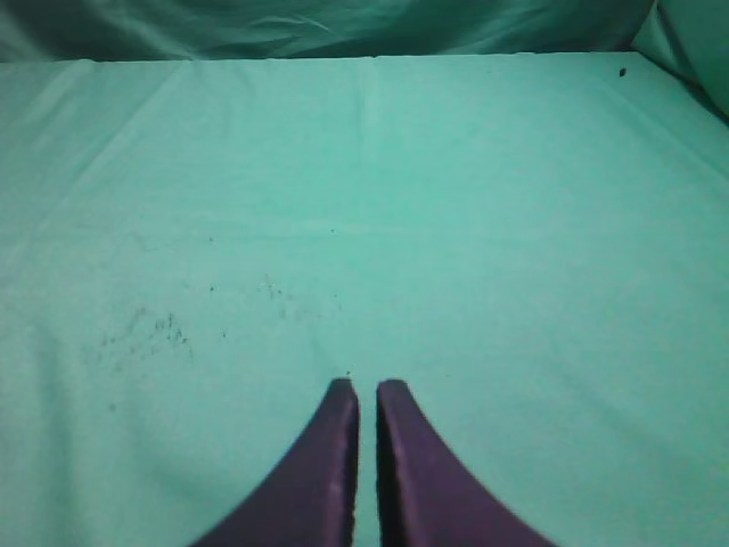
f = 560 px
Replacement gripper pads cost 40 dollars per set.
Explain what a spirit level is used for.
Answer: A spirit level is used to check whether a surface is perfectly horizontal or vertical.
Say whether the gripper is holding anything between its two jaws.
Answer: The gripper is empty, with nothing held between its jaws.
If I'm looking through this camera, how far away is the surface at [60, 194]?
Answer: approx. 45.3 centimetres
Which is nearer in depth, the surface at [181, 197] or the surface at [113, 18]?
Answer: the surface at [181, 197]
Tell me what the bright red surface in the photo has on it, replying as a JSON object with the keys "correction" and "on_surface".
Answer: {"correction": "The surface is green, not red.", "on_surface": "small dark specks and marks"}
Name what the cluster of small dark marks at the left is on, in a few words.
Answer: On the green surface.
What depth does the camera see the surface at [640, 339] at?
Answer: approx. 30.1 centimetres
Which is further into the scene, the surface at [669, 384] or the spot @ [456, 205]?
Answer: the spot @ [456, 205]
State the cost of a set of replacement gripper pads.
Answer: A set of replacement gripper pads costs 40 dollars.
